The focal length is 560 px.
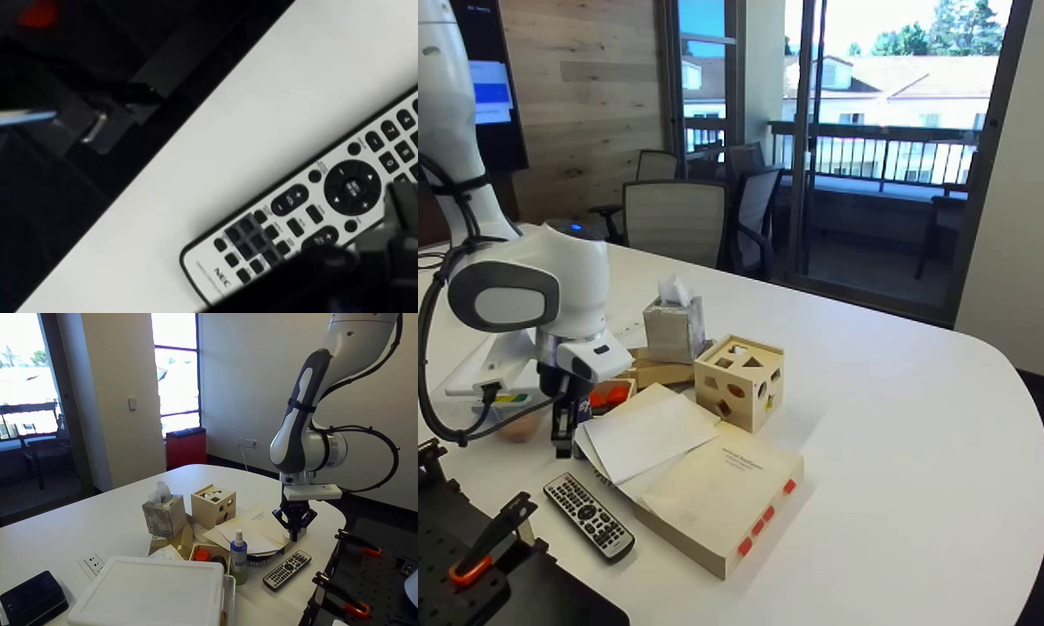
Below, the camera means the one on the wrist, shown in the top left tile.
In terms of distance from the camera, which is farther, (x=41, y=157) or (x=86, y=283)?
(x=41, y=157)

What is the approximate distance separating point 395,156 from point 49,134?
175mm

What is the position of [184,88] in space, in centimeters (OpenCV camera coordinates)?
(-3.7, -11.2, 94.5)

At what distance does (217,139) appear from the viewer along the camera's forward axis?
311mm

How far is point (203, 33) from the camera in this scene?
0.92 m

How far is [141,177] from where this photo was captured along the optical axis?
1.054ft

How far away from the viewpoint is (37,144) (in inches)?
41.00

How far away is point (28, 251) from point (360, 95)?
2.947 ft

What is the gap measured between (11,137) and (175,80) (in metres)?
0.32

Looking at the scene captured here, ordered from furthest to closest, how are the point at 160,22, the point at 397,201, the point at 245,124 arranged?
the point at 160,22 → the point at 245,124 → the point at 397,201

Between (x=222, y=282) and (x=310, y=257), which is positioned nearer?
(x=310, y=257)

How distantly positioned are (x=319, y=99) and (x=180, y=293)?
0.447ft

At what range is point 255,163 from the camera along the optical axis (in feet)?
1.02

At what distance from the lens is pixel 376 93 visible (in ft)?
0.97

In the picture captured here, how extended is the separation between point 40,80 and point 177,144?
0.371ft

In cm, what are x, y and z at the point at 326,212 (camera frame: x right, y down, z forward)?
(6.4, 3.1, 30.1)

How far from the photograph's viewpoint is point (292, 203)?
302mm

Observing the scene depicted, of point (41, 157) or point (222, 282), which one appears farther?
point (41, 157)

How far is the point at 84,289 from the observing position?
13.21 inches

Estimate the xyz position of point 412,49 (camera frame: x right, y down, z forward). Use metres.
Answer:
(0.109, -0.058, 0.289)

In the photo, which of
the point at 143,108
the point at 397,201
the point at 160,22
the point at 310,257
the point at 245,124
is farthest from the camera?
the point at 160,22

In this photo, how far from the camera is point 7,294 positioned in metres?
1.10

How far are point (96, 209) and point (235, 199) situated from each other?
2.496 ft
